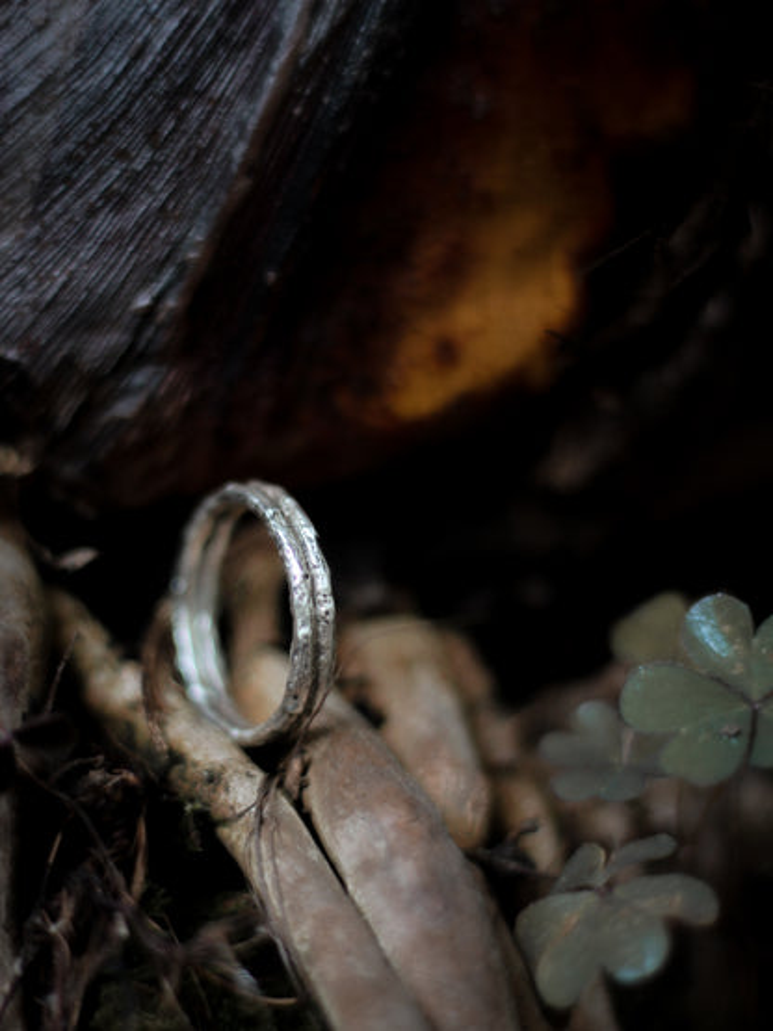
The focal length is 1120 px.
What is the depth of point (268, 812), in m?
0.08
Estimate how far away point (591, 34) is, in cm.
9.7
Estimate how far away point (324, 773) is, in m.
0.09
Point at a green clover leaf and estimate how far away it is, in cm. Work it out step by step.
Pixel: (608, 920)
Endpoints: (530, 963), (694, 877)
Size in pixels = √((694 − 530)² + (963 − 877)²) = 185 px
Physical size ≈ 1.2 cm
Distance = focal length × physical size / size in pixels = 1120 × 1.2 / 185 = 7.3 cm
